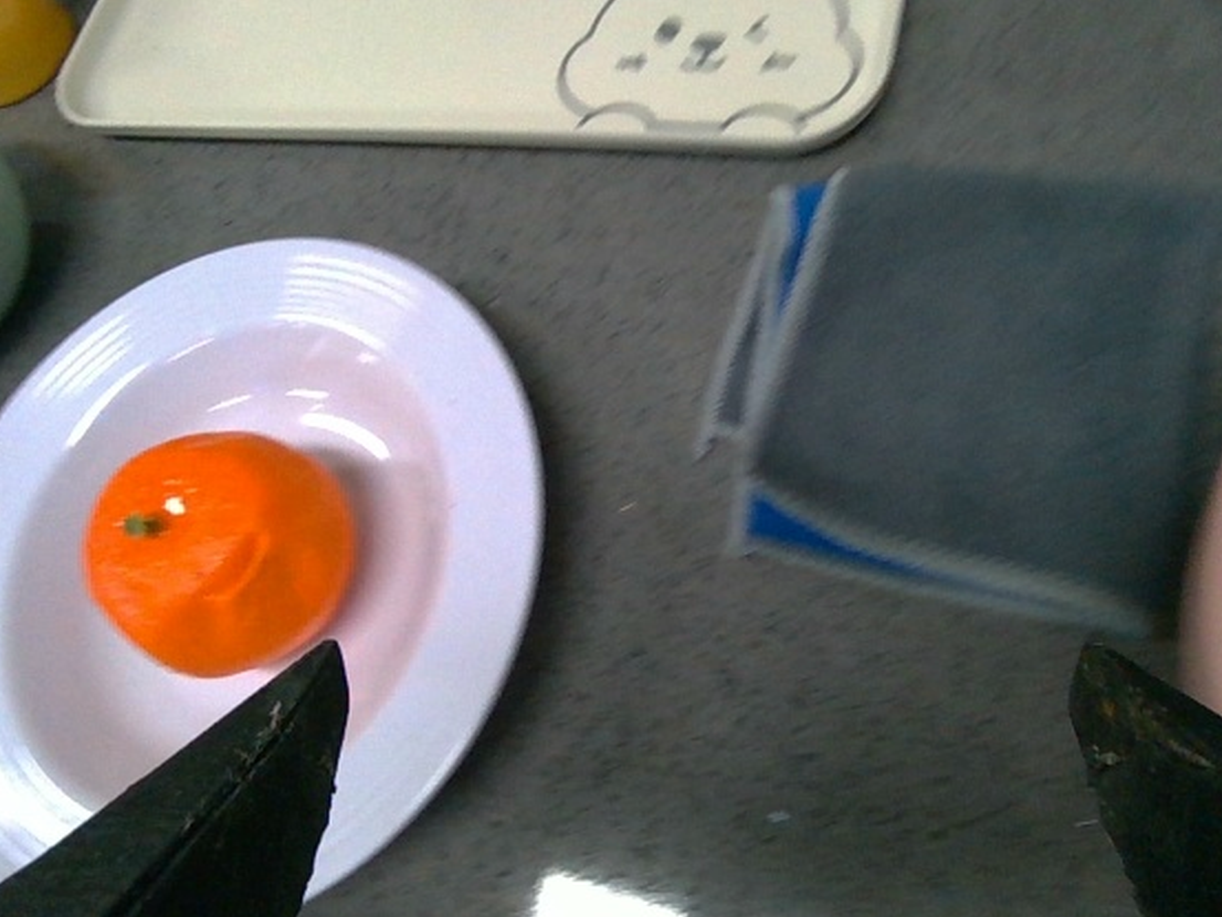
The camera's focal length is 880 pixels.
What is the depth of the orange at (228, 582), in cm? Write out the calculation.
True size: about 7.0 cm
Edges: (188, 437), (251, 665)
Size in pixels = sqrt((251 - 188)^2 + (665 - 437)^2) = 237 px
Depth = focal length * true size / size in pixels = 880 * 7.0 / 237 = 26.0 cm
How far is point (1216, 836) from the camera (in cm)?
7.9
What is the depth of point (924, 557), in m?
0.239
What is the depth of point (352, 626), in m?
0.284
